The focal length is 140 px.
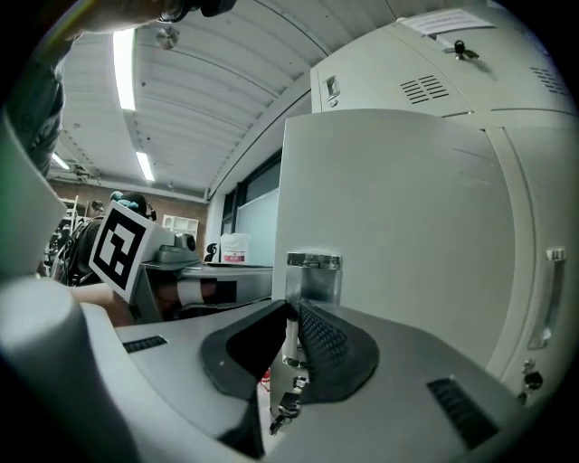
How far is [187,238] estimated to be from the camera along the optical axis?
131 millimetres

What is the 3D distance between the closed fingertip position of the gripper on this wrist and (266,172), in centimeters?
231.1

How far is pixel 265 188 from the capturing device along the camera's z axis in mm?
2040

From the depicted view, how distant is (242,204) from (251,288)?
2.811m

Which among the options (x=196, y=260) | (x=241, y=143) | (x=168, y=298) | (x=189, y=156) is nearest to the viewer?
(x=168, y=298)

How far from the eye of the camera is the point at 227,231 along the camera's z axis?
3.035 metres

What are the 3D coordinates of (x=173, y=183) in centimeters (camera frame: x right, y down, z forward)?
(-330.9, -140.4, 305.6)

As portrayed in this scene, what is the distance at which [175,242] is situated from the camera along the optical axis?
122 mm

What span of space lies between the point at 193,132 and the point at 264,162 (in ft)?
4.130

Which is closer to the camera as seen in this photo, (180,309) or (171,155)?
(180,309)

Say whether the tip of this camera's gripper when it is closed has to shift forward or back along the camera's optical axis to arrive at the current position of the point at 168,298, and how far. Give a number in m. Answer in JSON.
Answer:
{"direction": "back", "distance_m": 0.019}

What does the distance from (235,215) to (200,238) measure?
178.4 centimetres

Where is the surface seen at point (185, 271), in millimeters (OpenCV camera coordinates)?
(-87, 33, 95)

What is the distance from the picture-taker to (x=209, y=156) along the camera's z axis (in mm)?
2236

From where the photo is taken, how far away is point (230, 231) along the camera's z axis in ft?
9.377

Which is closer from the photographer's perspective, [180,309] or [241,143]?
[180,309]

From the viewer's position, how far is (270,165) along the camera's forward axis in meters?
2.014

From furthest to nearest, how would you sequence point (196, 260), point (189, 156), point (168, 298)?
point (189, 156) > point (196, 260) > point (168, 298)

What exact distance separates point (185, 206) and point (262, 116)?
10.960ft

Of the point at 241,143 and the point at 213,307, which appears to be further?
the point at 241,143

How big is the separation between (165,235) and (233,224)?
2.743 m

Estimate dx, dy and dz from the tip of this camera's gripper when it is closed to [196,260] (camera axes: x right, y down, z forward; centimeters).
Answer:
(-10.1, -2.0, 3.3)

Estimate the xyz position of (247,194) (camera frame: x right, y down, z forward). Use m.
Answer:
(-0.844, -0.747, 2.588)

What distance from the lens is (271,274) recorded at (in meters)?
0.131

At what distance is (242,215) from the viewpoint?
2.453 meters

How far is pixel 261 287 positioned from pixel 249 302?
0.70 inches
